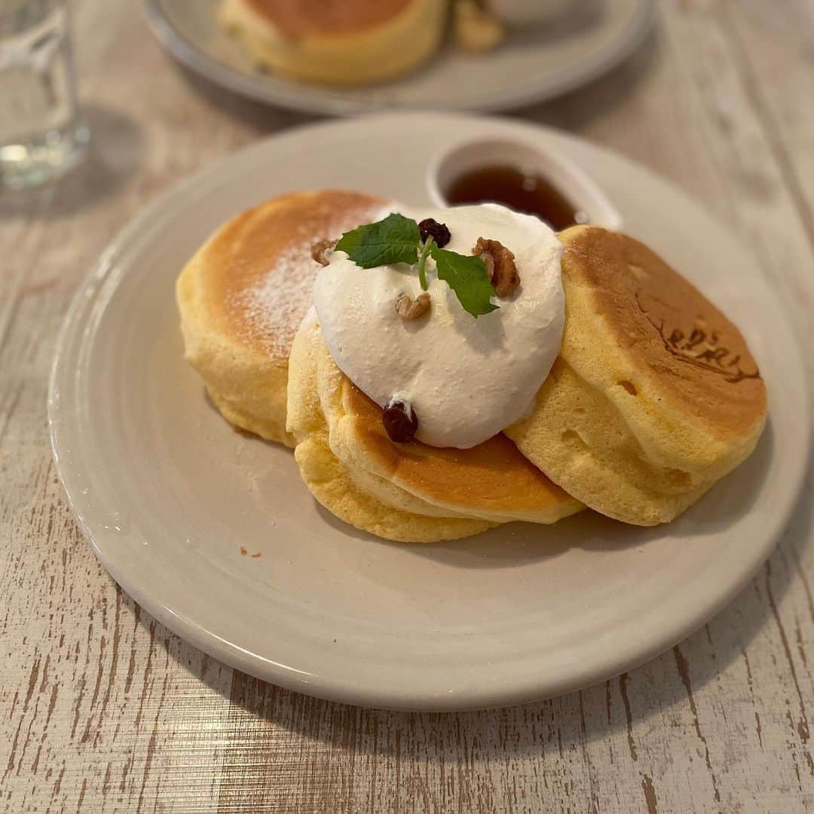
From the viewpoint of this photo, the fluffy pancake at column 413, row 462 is 38.1 cm away.
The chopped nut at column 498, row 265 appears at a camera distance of 37.7 cm.
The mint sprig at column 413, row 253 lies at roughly 38.0 cm from the camera.
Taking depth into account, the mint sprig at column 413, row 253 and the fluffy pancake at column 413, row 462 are 6.8 cm apart.
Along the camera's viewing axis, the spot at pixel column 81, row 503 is 39.2 cm out.
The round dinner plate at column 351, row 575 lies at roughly 39.1 cm from the camera.
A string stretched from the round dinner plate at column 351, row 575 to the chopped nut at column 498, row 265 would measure 11.3 cm.
